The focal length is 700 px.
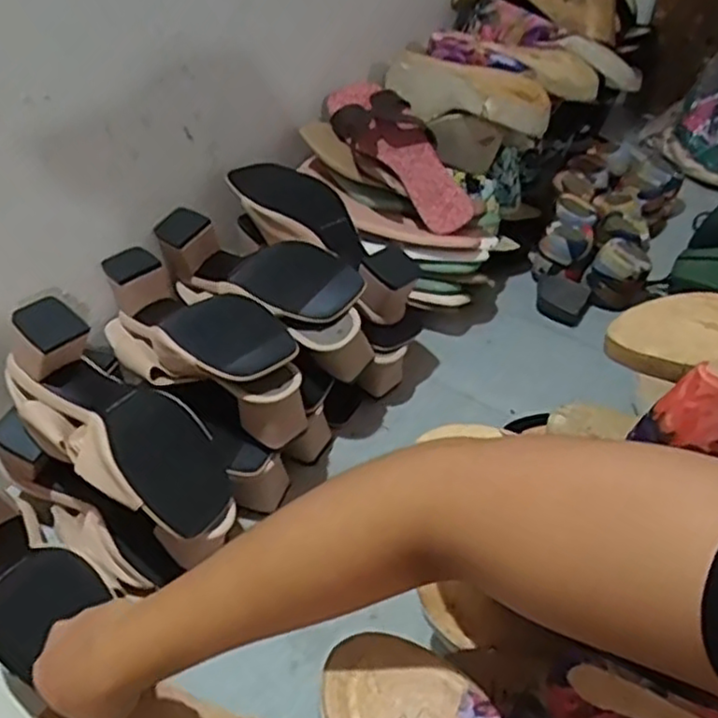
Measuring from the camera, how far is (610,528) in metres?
0.239

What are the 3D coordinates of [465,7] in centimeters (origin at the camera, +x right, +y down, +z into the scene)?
(16.0, -53.0, 105.2)

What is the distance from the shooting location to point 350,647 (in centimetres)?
36.3

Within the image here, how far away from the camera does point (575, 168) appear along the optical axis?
3.167 feet

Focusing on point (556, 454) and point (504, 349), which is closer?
point (556, 454)

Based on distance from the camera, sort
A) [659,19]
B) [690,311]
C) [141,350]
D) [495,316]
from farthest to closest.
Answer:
[659,19] > [495,316] > [141,350] > [690,311]

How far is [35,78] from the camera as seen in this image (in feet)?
1.902

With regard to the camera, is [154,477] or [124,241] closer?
[154,477]

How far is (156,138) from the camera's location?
27.29 inches

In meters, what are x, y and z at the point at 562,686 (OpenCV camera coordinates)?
(0.096, 0.155, 0.331)

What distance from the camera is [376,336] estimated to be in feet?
2.310

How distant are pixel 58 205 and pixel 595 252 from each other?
62.0cm

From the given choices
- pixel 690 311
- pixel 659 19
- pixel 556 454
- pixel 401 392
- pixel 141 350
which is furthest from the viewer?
pixel 659 19

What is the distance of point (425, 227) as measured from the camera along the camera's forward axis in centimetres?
80.7

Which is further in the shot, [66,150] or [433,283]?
[433,283]

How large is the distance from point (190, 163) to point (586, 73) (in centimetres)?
50.4

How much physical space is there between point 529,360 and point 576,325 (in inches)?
3.13

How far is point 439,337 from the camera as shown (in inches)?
32.80

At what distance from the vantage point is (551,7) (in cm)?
100.7

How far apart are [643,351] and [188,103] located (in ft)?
1.663

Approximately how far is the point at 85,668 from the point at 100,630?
0.81 inches

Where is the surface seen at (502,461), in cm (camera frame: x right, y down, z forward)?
(5.9, 4.2, 28.8)

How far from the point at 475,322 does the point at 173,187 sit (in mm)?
380
